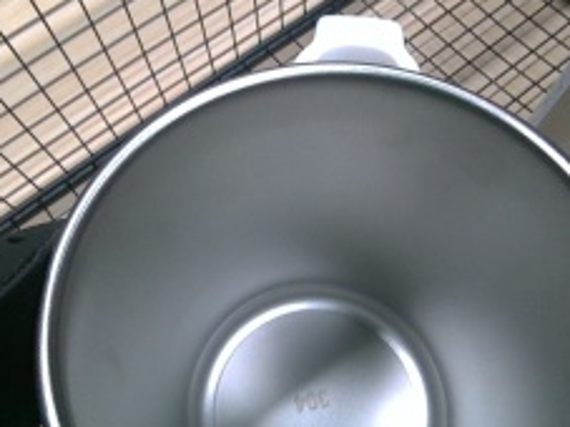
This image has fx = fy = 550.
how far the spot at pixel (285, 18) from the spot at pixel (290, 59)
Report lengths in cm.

2.3 cm.

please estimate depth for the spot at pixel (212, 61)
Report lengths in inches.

9.5 in.

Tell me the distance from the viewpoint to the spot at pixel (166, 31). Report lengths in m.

0.255 m.

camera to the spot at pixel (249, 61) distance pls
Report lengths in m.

0.240 m.

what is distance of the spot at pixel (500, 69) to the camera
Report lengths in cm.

24.0 cm.

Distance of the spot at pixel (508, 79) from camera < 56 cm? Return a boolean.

True

